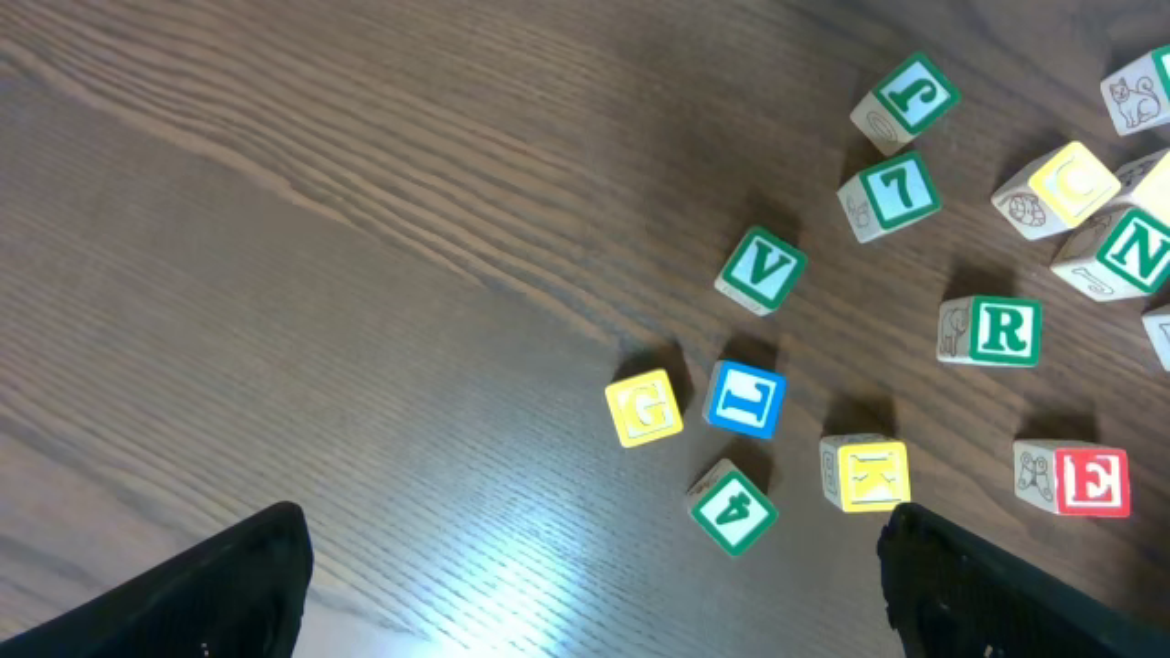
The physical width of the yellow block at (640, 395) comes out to 3.0 cm.
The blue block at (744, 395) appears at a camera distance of 27.1 cm.
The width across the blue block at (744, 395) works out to 3.2 cm.
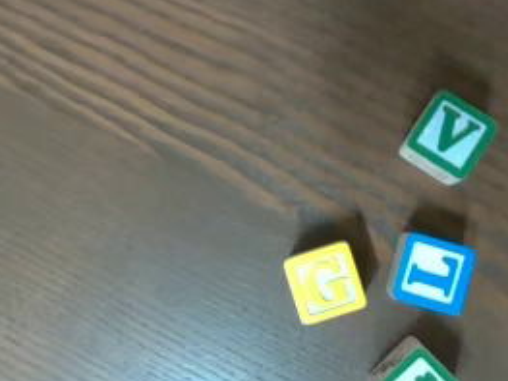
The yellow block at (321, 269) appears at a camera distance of 27.6 cm.
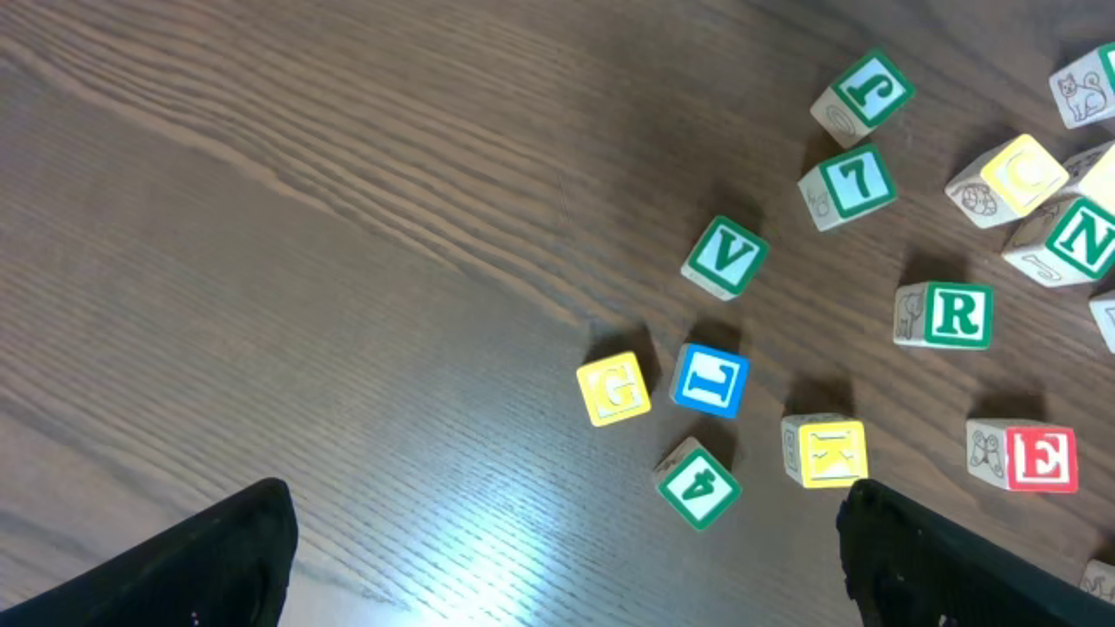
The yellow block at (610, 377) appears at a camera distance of 27.6 cm.
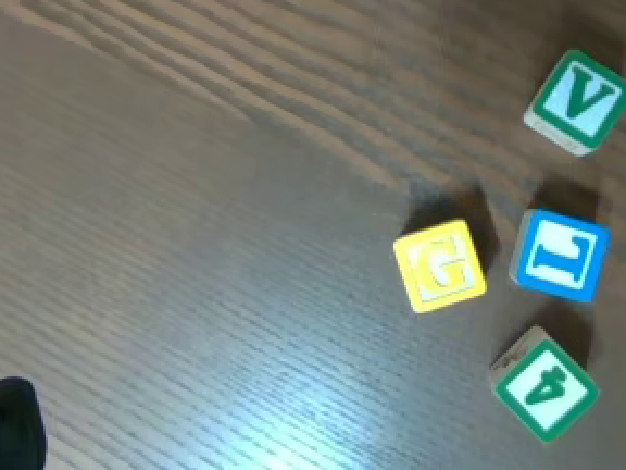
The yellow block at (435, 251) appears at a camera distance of 27.6 cm.
